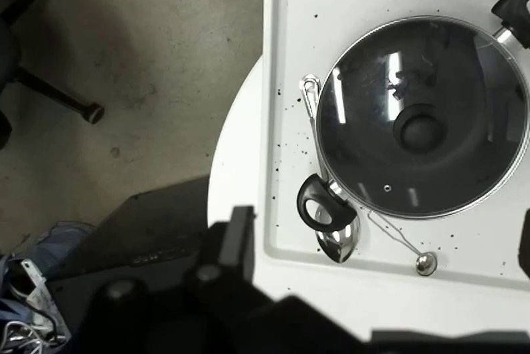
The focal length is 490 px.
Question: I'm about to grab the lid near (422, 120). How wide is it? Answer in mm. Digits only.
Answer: 253

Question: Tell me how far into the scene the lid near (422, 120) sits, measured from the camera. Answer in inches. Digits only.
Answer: 21.5

